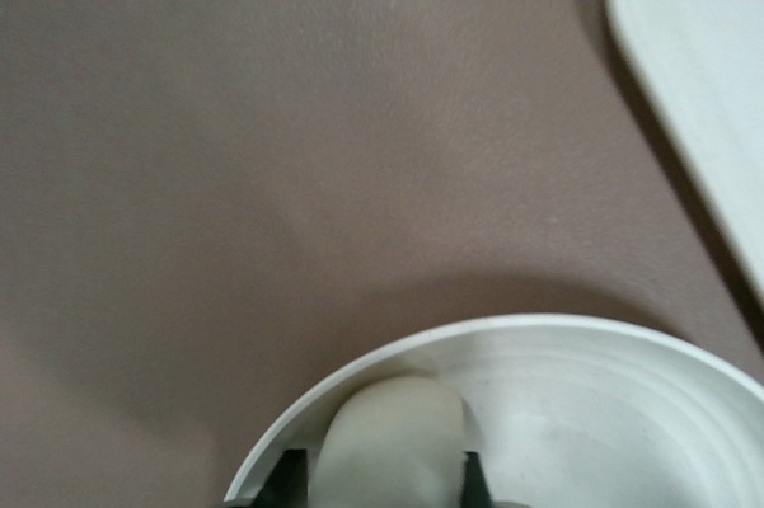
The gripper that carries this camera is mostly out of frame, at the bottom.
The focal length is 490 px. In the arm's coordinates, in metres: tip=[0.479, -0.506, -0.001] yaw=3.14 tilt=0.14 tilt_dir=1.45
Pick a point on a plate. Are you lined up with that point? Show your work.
Plate: pixel (603, 419)
Going straight down, the gripper lands at: (379, 496)
Offset right in the image ≈ 0.071 m
Offset up in the image ≈ 0.028 m
Image right, in the arm's axes = (cos(yaw), sin(yaw)) = (cos(3.14), sin(3.14)) = (-1.000, 0.002)
Image up, in the arm's axes = (-sin(yaw), cos(yaw)) = (-0.002, -1.000)
Move = offset right × image right + offset up × image up = 0.071 × (-1.000, 0.002) + 0.028 × (-0.002, -1.000) = (-0.071, -0.028) m
Target = tip + move = (0.479, -0.506) + (-0.071, -0.028) = (0.408, -0.534) m
Length of the move = √((-0.071)² + (-0.028)²) = 0.076 m
Lined up (within 0.02 m)? 0.076 ≥ 0.02, so no
